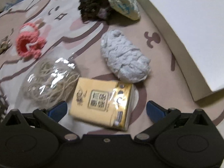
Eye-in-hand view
[INFO] the pale fluffy yarn ball at (124,59) width, estimated (inches): 1.7
[INFO] the pale fluffy yarn ball at (124,59) or the blue-and-white pouch at (123,1) in front: pale fluffy yarn ball
[INFO] line length the blue-and-white pouch at (123,1) to the pale fluffy yarn ball at (124,59) (inches): 4.0
[INFO] depth to the yellow tissue pack at (100,101) (inches): 5.6
